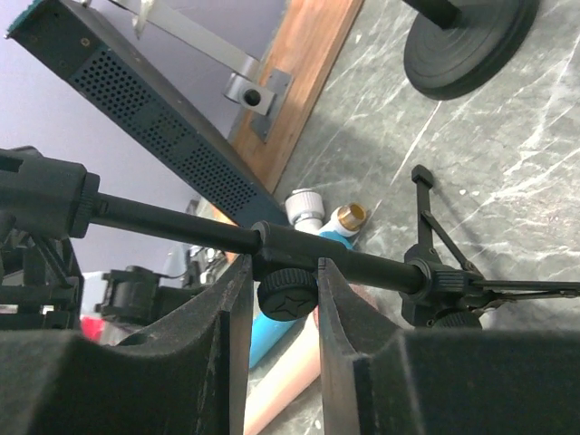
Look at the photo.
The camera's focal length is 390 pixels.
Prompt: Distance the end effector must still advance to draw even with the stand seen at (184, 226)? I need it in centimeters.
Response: 1.2cm.

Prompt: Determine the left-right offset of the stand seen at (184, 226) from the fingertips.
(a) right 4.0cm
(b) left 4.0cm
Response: b

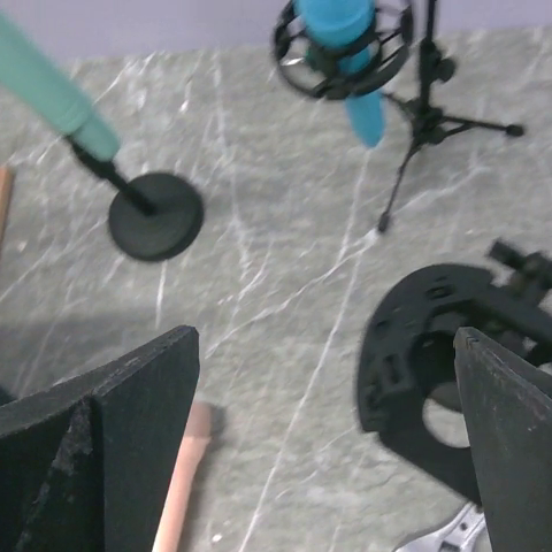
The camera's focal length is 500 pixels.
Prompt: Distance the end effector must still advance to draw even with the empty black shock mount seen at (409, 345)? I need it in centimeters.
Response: 1.8cm.

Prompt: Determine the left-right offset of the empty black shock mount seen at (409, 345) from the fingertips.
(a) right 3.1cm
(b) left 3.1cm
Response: a

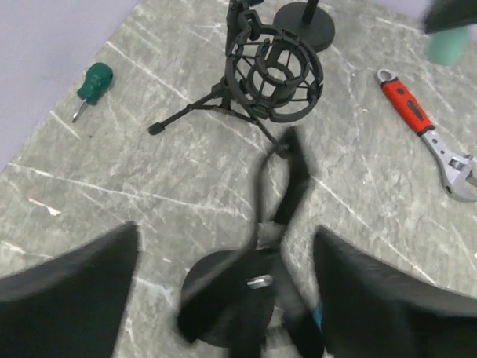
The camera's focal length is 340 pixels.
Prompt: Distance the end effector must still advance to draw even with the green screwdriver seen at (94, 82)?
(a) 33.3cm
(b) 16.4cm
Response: a

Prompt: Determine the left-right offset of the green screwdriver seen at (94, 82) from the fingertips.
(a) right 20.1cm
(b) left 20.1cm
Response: b

